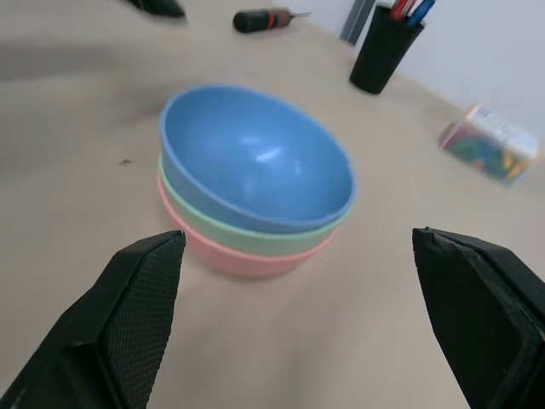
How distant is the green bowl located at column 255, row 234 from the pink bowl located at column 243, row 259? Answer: 0.9 inches
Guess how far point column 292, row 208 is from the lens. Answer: 10.8 inches
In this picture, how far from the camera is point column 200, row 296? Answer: 8.8 inches
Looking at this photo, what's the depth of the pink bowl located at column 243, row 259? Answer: 8.0 inches
